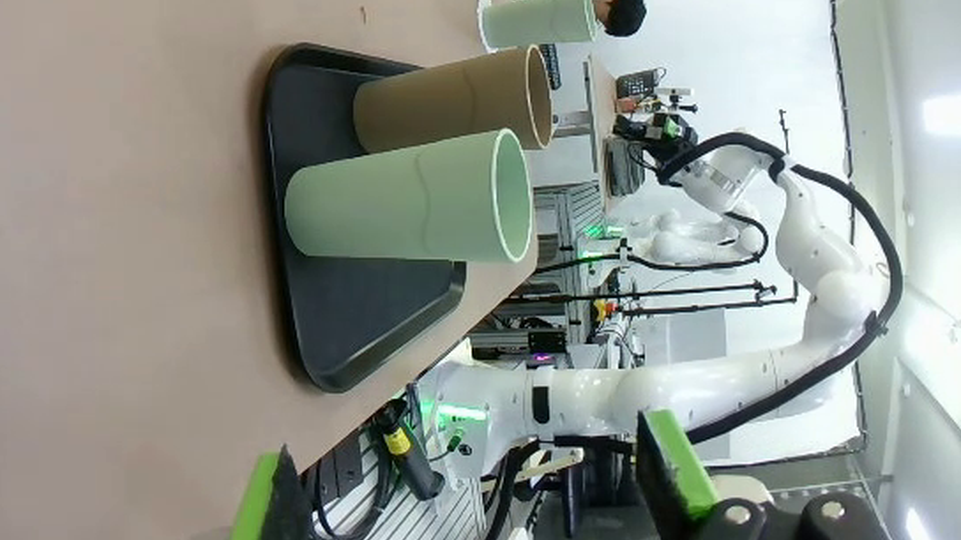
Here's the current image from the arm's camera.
Operator: Does the width of the mint cup seen at (449, 200) fall short of 9.8 cm? Answer in JSON.
Robot: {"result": true}
Operator: i want the mint cup seen at (449, 200) where the tan cup seen at (497, 90) is. how far left/right, up/down and forward/back in camera terms? In centimetres, please. Count right and down and forward as positive. Answer in JSON.
Robot: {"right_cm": 3.1, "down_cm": -8.3, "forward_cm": 9.9}
